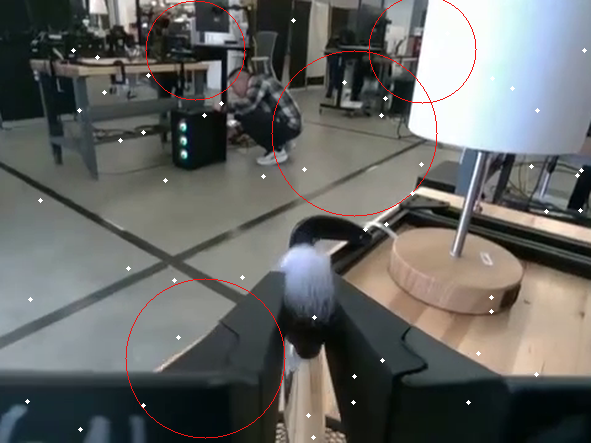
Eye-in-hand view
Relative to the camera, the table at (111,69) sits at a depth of 2.77 m.
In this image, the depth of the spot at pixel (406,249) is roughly 0.47 m.
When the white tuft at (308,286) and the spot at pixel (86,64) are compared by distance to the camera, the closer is the white tuft at (308,286).
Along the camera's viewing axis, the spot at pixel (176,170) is 3.42 m out.
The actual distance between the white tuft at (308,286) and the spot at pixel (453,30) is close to 0.34 m.
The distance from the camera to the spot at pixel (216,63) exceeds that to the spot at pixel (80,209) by 1.29 m.
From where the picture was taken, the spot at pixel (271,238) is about 2.38 m away.
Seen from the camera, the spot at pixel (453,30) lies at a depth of 0.36 m.
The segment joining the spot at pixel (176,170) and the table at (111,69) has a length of 0.95 m.
